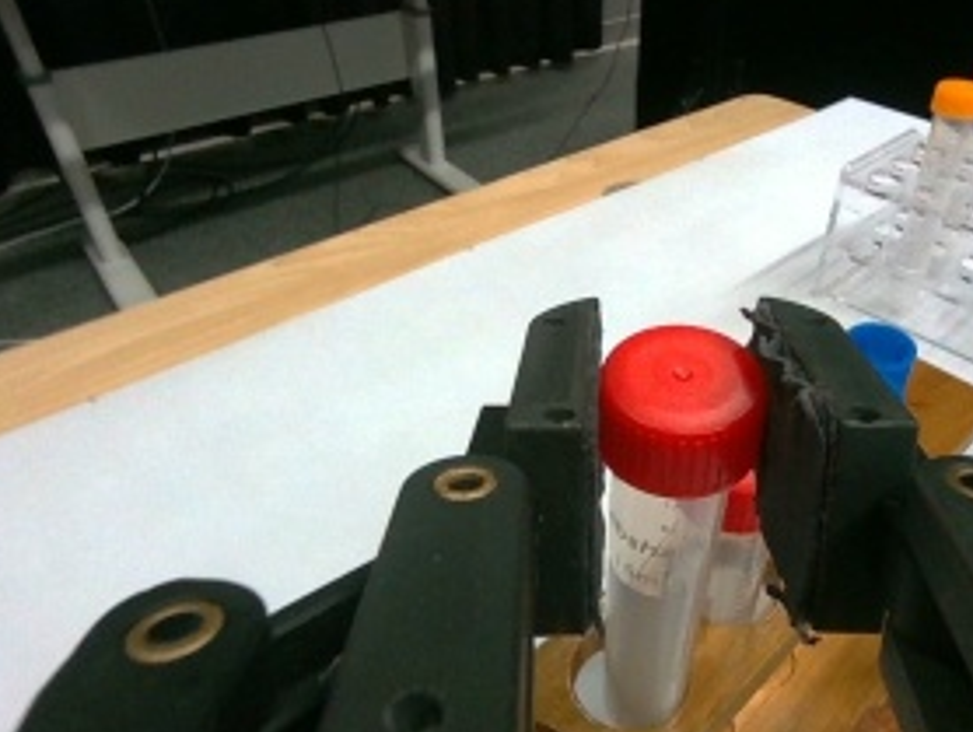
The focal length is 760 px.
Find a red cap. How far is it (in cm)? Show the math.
Pixel: (680, 380)
Edge pixels: (682, 327), (682, 495)
Span in pixels = 495 - 327 = 168 px
Actual span ≈ 2.1 cm
Depth = focal length × actual span / span in pixels = 760 × 2.1 / 168 = 9.5 cm
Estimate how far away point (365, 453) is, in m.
0.309
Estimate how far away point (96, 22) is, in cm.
161.5
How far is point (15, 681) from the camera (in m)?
0.229
